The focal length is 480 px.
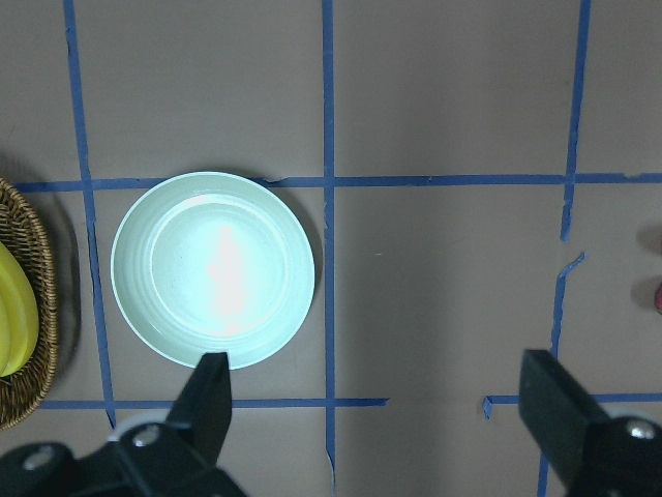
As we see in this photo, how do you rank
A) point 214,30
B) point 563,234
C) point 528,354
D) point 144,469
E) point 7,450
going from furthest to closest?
point 7,450 > point 563,234 > point 214,30 > point 528,354 > point 144,469

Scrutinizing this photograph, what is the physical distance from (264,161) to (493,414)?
36.1 cm

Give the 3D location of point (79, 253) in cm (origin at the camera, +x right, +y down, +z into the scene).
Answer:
(-26.0, 0.7, 48.4)

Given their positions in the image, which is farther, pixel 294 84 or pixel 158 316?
pixel 158 316

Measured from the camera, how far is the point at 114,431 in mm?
523

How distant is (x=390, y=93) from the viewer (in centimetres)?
45.6

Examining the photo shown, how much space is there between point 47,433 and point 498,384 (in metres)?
0.49

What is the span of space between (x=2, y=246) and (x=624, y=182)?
59.9 centimetres

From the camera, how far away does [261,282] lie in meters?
0.48

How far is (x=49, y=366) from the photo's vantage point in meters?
0.47

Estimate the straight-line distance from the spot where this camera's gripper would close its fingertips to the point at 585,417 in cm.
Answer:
6.7

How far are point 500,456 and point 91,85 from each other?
1.857 ft

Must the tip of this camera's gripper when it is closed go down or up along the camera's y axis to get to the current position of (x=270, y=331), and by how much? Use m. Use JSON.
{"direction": "down", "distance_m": 0.047}

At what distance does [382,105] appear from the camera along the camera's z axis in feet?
1.50

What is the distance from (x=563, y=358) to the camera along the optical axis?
1.676ft

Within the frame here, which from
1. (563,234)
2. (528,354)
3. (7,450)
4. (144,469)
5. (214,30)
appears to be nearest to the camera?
(144,469)

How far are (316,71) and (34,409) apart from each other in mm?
429

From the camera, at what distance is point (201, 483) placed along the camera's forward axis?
0.260 feet

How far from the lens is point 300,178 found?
47.1 centimetres

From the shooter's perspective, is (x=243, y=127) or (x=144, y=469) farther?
(x=243, y=127)

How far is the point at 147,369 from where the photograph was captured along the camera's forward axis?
1.669 ft

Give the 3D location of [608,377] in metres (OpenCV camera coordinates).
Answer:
(0.288, 0.140, 0.516)

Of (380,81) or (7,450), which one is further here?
(7,450)

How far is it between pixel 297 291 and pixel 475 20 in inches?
11.95

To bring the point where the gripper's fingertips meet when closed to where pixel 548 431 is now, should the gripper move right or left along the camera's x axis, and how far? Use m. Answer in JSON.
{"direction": "right", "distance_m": 0.043}

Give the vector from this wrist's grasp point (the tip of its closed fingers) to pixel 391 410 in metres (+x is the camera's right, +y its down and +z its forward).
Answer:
(0.045, 0.138, 0.361)

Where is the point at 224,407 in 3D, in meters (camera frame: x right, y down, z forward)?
(-0.033, 0.046, 0.140)
